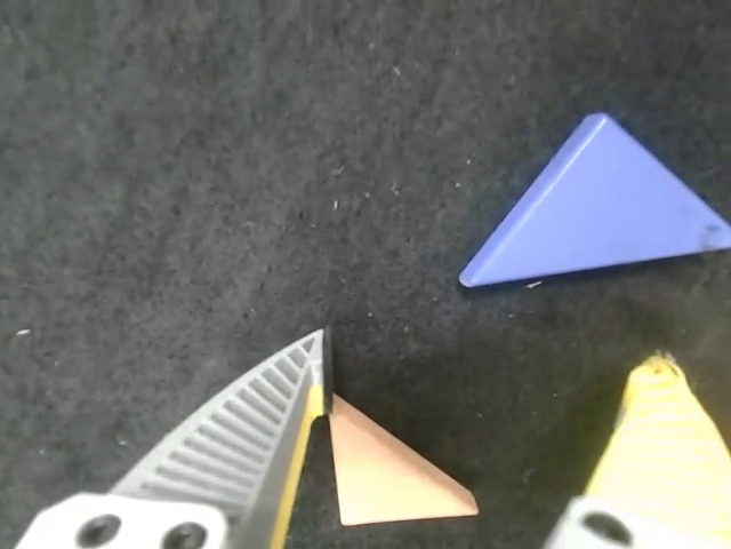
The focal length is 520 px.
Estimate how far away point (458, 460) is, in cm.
13.0
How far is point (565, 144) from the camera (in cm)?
11.0
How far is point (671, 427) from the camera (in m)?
0.10
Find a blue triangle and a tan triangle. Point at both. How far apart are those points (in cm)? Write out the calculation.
Blue triangle: at (605, 206), depth ≈ 10.8 cm
Tan triangle: at (386, 483), depth ≈ 11.7 cm
Offset in the image plane ≈ 7.6 cm
Depth offset = 11.7 - 10.8 = 0.9 cm
Distance = √(offset in the image plane² + depth offset²) = √(7.6² + 0.9²) = 7.7 cm
